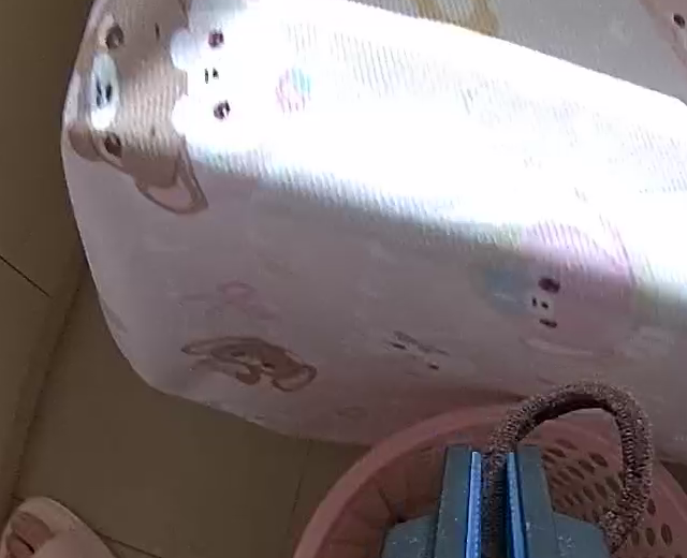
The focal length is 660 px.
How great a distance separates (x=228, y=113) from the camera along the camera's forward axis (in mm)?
161

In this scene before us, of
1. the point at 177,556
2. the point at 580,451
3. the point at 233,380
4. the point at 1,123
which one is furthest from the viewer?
the point at 177,556

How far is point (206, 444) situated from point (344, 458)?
0.396 feet

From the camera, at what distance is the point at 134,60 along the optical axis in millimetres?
164

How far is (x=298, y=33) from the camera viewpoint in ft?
0.56

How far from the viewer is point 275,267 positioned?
19.5 centimetres

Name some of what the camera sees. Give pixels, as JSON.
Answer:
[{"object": "brown hair tie", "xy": [625, 438]}]

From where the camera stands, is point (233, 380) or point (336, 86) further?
point (233, 380)

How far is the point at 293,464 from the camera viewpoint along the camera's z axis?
54.8 cm

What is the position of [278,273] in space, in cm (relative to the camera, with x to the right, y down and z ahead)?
(-2.0, -0.2, 19.9)

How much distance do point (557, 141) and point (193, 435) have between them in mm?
472

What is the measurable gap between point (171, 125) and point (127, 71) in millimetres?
22

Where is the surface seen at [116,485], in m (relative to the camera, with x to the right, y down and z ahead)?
(-0.207, 0.177, 0.541)

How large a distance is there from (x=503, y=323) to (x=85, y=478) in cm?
48.5

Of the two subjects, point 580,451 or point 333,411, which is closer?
point 580,451

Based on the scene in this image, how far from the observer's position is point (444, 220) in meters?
0.15

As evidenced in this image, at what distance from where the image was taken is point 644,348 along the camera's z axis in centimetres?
16.9

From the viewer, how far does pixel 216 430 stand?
21.95 inches
